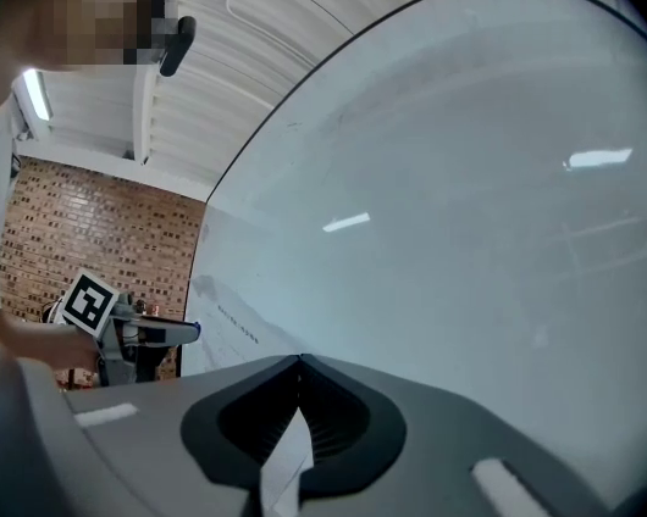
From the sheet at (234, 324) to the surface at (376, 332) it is 8.6 inches.
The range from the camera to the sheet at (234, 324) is 9.6 inches.
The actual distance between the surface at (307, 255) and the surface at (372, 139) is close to 4.8 inches.
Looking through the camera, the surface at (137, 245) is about 47.7 inches away.
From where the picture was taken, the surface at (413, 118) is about 4.9 inches away.
